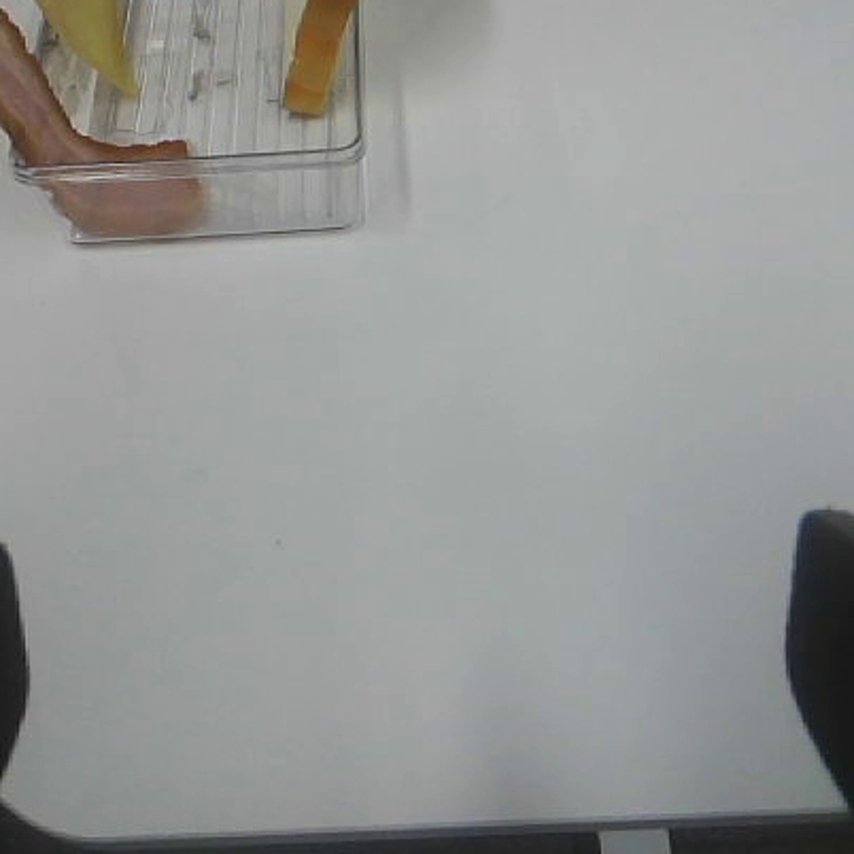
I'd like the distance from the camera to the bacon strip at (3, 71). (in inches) About 15.3 inches.
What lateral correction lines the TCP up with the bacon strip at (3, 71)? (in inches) Roughly 5.3 inches left.
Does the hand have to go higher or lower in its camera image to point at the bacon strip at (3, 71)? Go up to aim at the bacon strip at (3, 71).
